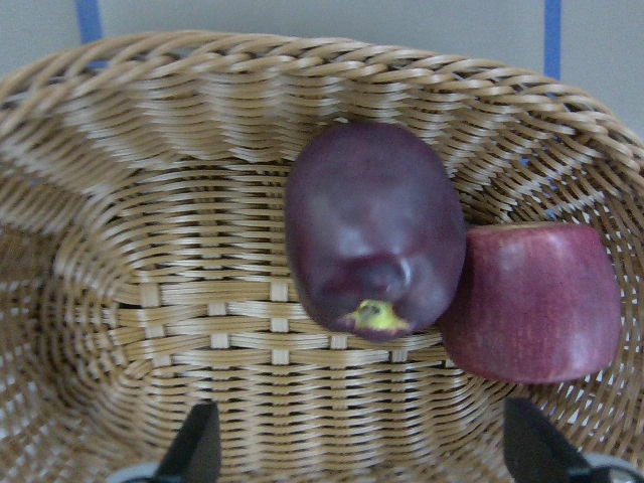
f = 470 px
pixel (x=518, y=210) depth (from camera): 25.9 cm
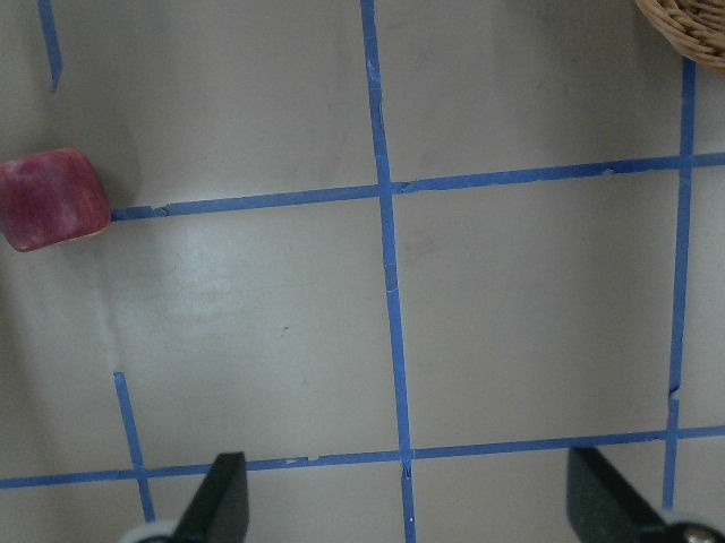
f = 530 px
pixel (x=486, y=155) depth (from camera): 41.2 cm
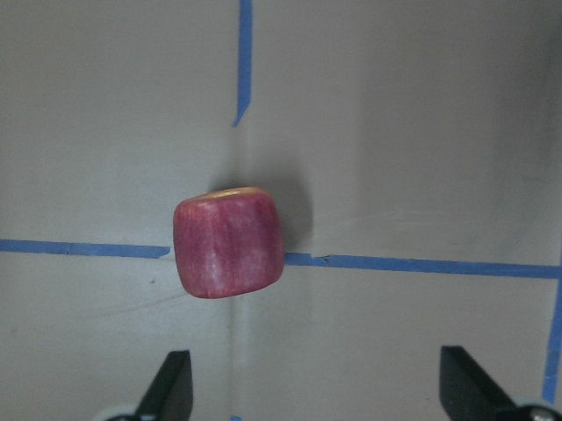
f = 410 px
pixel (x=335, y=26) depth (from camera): 29.0 cm
